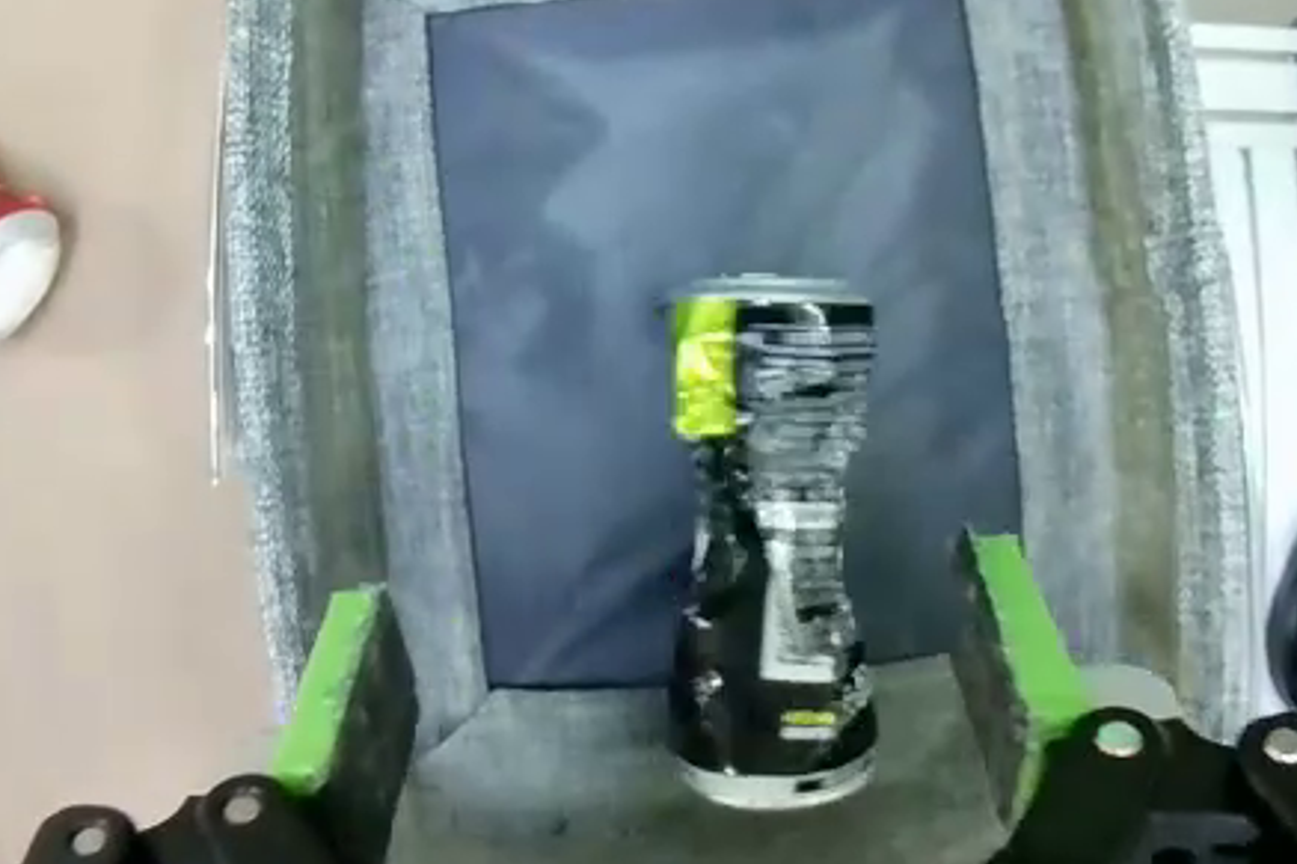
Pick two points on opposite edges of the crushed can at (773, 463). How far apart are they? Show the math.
Physical size ≈ 12.9 cm
Endpoints: (773, 277), (773, 809)
Size in the image = 809 - 277 = 532 px
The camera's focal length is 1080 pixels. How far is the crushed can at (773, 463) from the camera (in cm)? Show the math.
Depth = focal length · physical size / size in the image = 1080 · 12.9 / 532 = 26.2 cm
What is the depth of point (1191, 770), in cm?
9.3
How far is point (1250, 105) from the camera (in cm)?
44.2
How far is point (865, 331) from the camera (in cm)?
25.8
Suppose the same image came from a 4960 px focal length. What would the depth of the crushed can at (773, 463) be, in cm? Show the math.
Depth = focal length · physical size / size in the image = 4960 · 12.9 / 532 = 120.3 cm
